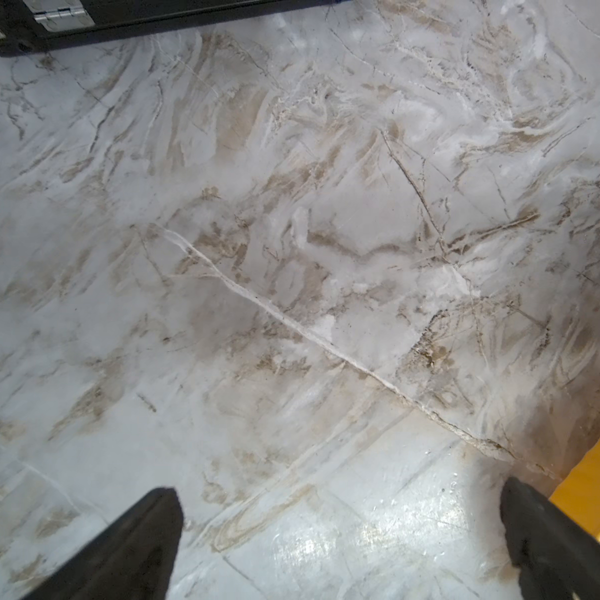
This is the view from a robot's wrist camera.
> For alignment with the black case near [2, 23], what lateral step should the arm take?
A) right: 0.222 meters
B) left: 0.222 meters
B)
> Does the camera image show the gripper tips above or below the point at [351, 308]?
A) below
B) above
A)
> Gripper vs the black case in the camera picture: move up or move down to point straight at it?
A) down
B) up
B)
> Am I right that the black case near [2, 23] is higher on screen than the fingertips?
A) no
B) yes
B)
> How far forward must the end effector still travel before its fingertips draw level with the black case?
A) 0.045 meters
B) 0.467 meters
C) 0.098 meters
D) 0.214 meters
D)
